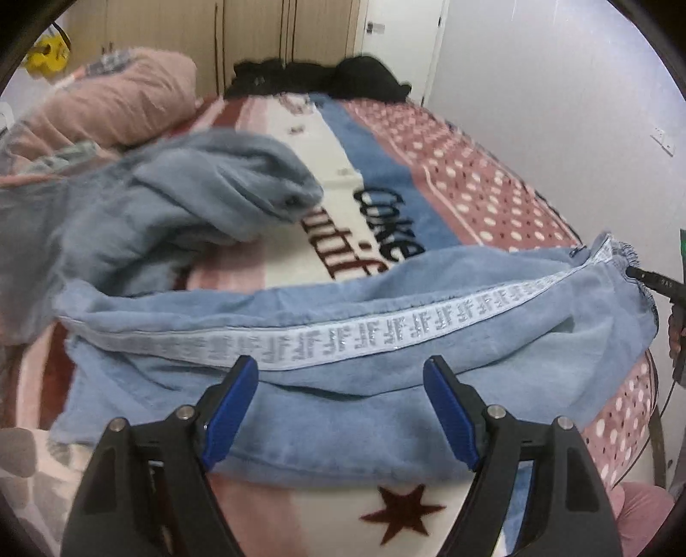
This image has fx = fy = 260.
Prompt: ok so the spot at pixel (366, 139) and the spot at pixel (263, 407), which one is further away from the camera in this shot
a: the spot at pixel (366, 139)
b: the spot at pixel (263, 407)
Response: a

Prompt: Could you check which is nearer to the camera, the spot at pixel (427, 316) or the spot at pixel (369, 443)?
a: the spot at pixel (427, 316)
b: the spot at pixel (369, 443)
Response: b

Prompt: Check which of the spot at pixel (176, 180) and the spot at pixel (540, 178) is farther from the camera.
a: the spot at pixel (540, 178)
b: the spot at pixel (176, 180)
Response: a

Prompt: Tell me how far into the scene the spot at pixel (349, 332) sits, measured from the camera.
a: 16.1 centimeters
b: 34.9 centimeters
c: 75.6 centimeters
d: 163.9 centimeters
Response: a

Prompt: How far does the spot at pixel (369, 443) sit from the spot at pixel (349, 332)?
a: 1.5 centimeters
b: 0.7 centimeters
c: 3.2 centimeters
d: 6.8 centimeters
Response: d

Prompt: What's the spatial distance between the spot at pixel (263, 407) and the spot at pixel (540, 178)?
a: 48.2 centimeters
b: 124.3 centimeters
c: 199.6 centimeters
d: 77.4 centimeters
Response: c

